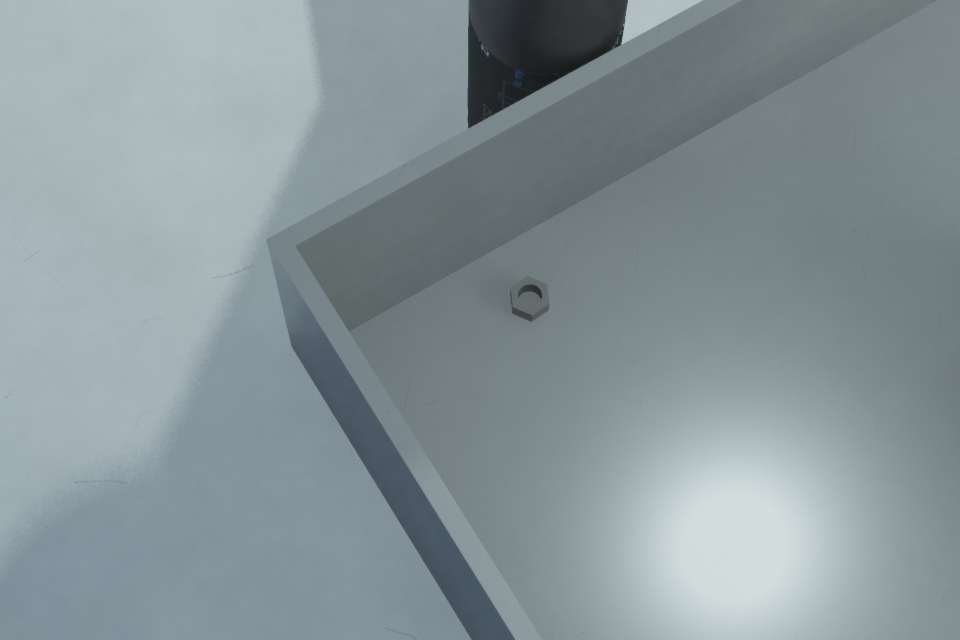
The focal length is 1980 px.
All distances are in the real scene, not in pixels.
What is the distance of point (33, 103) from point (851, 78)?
0.374m

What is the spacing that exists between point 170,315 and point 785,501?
0.278 metres

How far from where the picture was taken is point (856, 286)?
87.3cm

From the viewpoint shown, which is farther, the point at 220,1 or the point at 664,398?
the point at 220,1

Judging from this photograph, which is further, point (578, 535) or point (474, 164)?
point (578, 535)

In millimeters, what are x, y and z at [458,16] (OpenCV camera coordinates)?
(-10, -141, 922)

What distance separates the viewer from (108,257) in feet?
2.880

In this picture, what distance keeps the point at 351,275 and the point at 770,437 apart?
194mm

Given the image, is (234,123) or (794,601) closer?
(794,601)

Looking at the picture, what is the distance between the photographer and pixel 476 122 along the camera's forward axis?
86.8cm

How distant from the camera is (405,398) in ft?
2.798

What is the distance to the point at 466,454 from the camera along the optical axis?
84.4cm

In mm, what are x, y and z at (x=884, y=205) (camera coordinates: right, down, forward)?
(181, -51, 887)

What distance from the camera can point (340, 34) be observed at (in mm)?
918

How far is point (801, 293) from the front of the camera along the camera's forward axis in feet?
2.860

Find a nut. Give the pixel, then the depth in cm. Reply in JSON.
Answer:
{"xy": [532, 287], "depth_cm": 86.6}

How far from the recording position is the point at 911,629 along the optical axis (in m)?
0.820

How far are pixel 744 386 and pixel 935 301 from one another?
0.095 m
